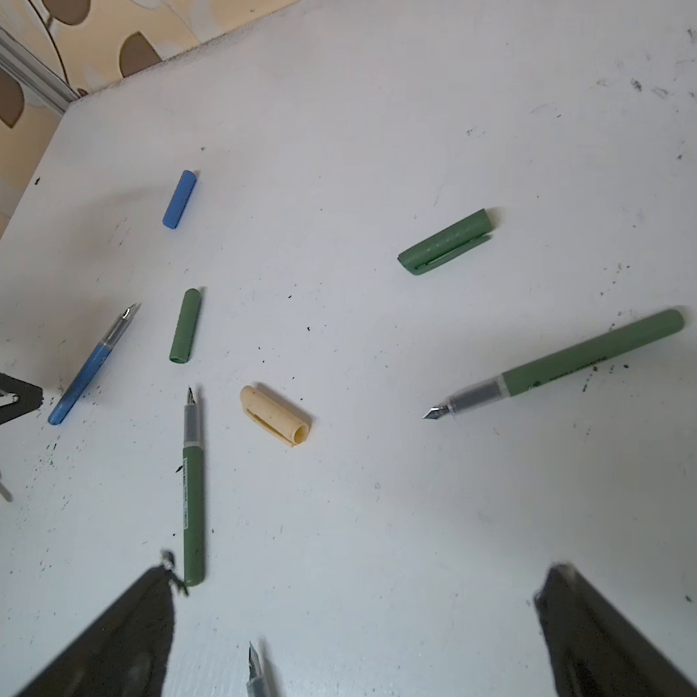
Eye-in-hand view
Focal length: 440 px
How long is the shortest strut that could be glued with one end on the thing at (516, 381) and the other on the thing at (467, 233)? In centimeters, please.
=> 8 centimeters
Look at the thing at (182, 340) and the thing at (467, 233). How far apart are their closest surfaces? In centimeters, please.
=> 18 centimeters
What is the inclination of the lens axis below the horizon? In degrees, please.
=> 53°
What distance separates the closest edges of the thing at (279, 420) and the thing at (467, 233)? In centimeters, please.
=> 11 centimeters
